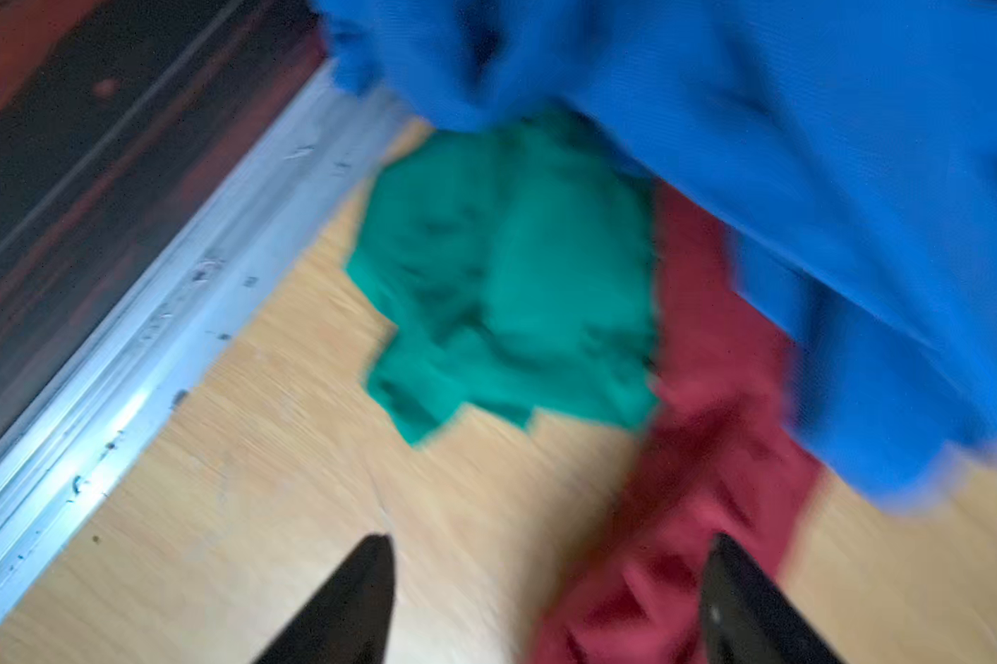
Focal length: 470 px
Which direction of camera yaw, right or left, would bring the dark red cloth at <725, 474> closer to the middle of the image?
Right
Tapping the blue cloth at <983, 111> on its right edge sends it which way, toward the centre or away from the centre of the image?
Toward the centre
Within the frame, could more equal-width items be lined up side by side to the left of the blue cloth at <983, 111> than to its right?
Yes
